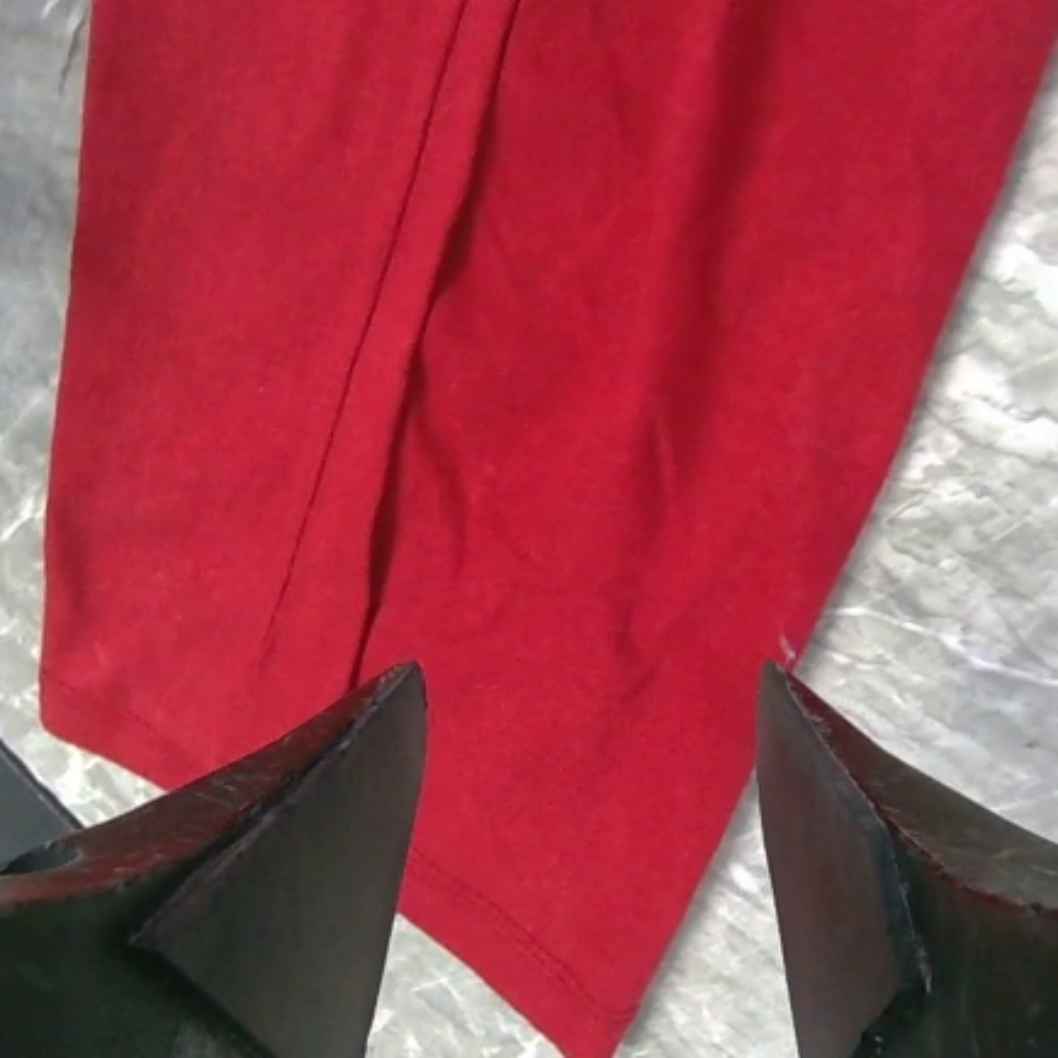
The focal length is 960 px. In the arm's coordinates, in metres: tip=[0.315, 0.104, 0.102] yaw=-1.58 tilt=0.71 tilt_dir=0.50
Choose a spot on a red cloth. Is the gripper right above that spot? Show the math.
Red cloth: pixel (507, 319)
Spot straight below the gripper: (740, 563)
Offset right in the image ~ -0.059 m
Offset up in the image ~ 0.054 m
Image right, in the arm's axes = (cos(yaw), sin(yaw)) = (cos(-1.58), sin(-1.58)) = (-0.009, -1.000)
Image up, in the arm's axes = (-sin(yaw), cos(yaw)) = (1.000, -0.009)
Move = offset right * image right + offset up * image up = -0.059 * (-0.009, -1.000) + 0.054 * (1.000, -0.009) = (0.055, 0.059) m
New position = tip + move = (0.315, 0.104) + (0.055, 0.059) = (0.370, 0.163) m
Distance to move = sqrt(0.055**2 + 0.059**2) = 0.081 m
Lined up (within 0.02 m)? 0.081 >= 0.02, so no
